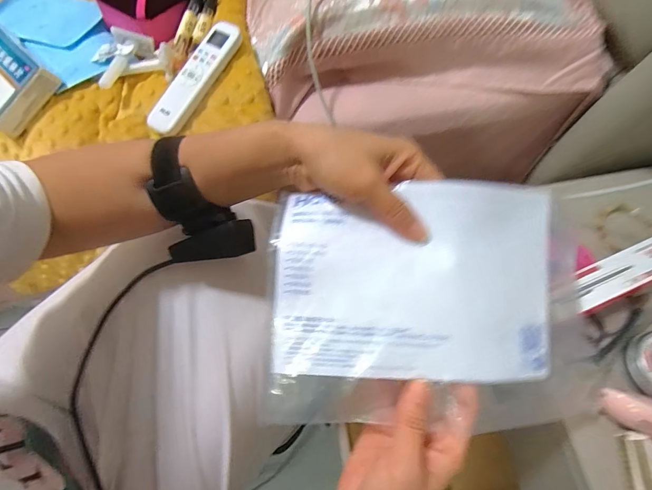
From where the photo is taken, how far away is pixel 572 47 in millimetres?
381

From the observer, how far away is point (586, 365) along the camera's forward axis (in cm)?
30.8

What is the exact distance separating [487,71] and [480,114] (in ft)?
0.16

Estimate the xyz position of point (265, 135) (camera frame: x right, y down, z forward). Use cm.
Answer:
(-4.3, -7.7, 23.8)

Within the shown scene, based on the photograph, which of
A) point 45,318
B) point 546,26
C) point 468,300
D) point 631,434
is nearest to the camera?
point 468,300

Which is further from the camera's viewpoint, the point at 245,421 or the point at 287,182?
the point at 245,421

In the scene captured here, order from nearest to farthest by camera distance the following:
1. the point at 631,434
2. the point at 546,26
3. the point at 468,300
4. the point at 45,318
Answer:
the point at 468,300
the point at 631,434
the point at 45,318
the point at 546,26

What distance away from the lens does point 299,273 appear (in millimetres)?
242

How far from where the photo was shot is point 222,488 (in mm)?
314

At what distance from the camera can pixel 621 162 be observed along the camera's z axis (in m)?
0.44

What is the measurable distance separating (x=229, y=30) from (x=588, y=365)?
1.650 feet

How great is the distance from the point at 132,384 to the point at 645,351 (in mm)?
484

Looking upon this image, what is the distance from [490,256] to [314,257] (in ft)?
0.41

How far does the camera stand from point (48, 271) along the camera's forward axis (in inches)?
16.70

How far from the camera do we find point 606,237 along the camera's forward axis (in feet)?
1.25

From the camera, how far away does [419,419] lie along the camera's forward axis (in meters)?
0.23

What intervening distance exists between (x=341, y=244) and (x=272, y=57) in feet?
0.90

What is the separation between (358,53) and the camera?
399 mm

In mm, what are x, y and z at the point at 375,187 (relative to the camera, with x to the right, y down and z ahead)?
(33, -38, 224)

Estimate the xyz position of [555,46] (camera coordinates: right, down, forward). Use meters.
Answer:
(0.259, -0.224, 0.382)

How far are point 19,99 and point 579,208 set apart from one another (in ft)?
2.02

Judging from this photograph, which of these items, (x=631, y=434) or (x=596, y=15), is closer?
(x=631, y=434)

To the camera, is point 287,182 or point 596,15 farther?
point 596,15
